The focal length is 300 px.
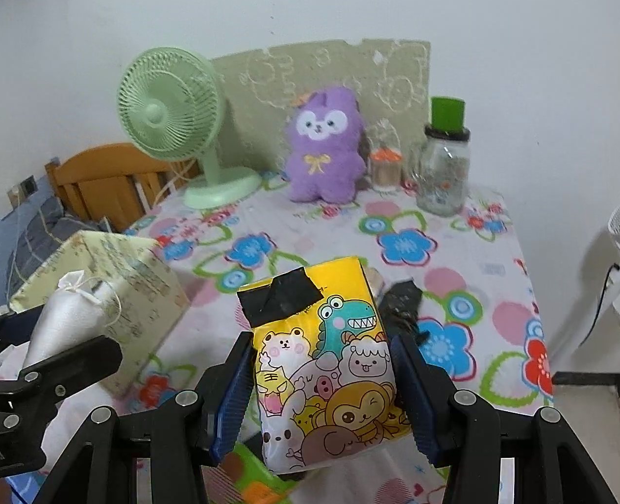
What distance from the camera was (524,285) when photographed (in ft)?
1.016

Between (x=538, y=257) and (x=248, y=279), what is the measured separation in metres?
0.633

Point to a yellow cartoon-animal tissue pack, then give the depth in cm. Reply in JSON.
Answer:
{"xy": [327, 368], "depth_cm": 9.7}

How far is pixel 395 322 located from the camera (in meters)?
0.258

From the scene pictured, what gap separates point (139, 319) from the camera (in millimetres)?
269

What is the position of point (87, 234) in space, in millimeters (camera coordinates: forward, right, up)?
(338, -310, 27)

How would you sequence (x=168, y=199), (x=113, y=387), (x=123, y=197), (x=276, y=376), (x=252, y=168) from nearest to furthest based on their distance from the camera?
1. (x=276, y=376)
2. (x=113, y=387)
3. (x=168, y=199)
4. (x=252, y=168)
5. (x=123, y=197)

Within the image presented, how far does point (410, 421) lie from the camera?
0.265 feet

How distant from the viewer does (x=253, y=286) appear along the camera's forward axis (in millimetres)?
117

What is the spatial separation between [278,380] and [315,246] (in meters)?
0.328

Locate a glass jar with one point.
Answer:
(444,172)

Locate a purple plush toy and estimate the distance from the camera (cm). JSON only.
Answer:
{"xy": [325, 145], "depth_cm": 48.1}

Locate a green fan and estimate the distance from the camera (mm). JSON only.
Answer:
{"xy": [170, 123], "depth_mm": 422}

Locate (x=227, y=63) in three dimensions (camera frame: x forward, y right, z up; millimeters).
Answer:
(549, -183, 409)

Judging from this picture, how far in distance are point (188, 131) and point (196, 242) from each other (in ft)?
0.603

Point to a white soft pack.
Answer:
(60, 319)

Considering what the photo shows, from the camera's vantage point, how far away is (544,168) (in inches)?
17.67

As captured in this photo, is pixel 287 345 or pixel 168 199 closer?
pixel 287 345

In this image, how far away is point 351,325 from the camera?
0.105 meters

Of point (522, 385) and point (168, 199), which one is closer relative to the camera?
point (522, 385)

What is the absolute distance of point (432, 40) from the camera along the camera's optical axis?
1.321 ft

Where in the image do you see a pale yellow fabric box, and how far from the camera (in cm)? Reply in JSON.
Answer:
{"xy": [131, 280], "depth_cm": 25.8}

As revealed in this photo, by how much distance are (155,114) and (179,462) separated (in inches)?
19.71
